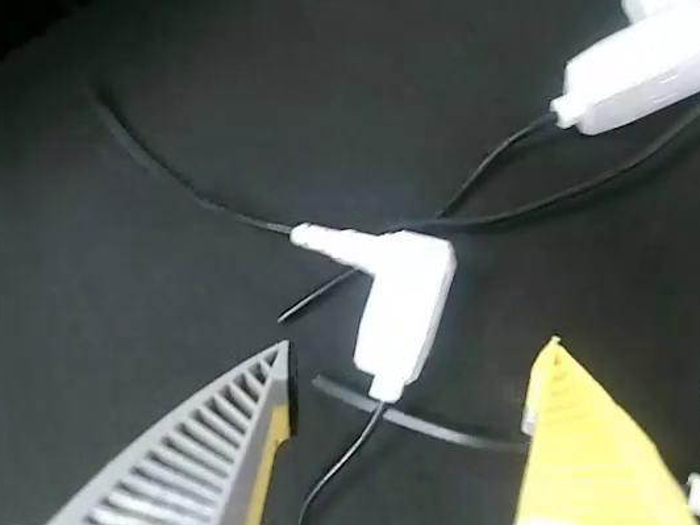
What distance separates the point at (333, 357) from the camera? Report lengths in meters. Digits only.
0.215

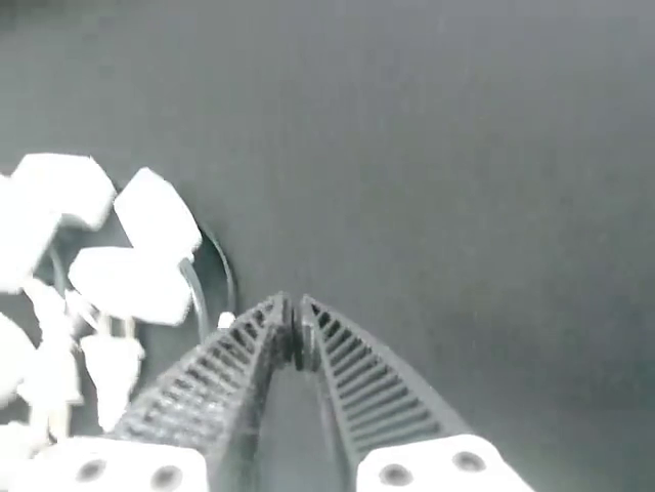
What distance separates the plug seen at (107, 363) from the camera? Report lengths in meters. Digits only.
0.211

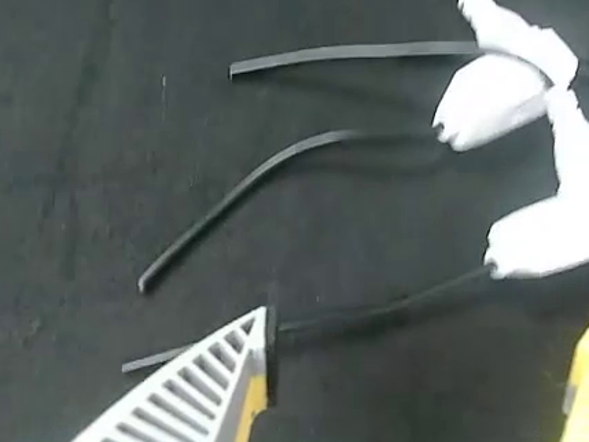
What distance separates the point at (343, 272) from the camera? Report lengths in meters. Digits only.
0.219

